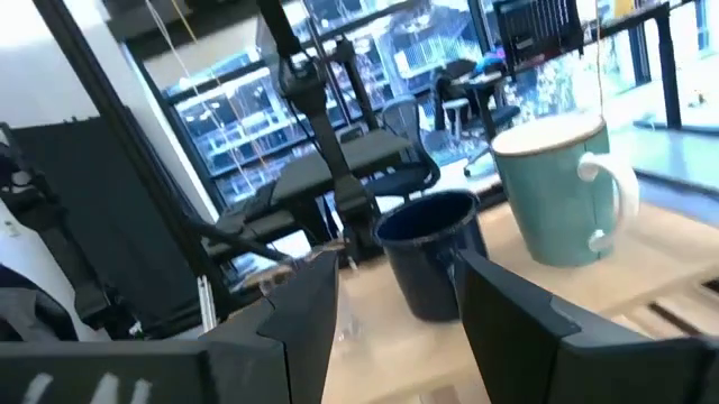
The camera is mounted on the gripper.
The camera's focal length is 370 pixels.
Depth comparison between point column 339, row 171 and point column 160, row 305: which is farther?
point column 160, row 305
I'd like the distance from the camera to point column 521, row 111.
354 centimeters
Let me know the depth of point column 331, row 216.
118 centimeters
